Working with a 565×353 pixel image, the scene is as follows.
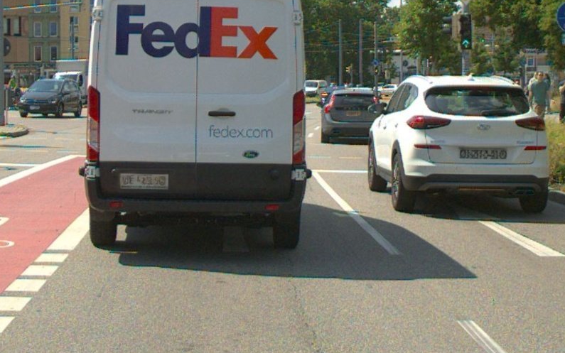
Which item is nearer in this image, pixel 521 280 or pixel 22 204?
pixel 521 280

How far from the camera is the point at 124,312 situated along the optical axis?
308 inches

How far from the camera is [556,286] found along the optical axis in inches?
359

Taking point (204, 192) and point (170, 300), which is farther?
point (204, 192)

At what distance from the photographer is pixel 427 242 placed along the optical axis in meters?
11.5

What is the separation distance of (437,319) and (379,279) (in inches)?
60.3

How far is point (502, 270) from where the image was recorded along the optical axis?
974cm

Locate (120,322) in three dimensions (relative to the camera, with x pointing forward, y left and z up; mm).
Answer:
(7480, 1053, -895)

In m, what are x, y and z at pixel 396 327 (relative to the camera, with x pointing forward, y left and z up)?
(7.50, -0.73, -0.91)

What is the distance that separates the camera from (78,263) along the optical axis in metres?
9.78

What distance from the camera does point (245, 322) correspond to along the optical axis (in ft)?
24.7

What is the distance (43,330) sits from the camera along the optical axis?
732 centimetres

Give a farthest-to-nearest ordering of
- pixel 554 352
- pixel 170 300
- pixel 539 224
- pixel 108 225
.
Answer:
pixel 539 224 > pixel 108 225 > pixel 170 300 > pixel 554 352

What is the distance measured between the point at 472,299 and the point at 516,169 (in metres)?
5.18

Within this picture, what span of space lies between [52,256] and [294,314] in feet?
10.3

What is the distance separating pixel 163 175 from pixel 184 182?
19 cm

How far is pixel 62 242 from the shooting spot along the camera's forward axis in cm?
1104

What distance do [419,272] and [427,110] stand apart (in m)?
4.29

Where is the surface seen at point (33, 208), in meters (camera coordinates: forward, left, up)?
(13.85, 3.02, -0.37)

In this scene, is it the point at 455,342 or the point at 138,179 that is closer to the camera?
the point at 455,342

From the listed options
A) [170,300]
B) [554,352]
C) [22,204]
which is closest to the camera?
[554,352]

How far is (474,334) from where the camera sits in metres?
7.17

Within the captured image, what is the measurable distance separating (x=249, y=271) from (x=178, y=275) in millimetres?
617
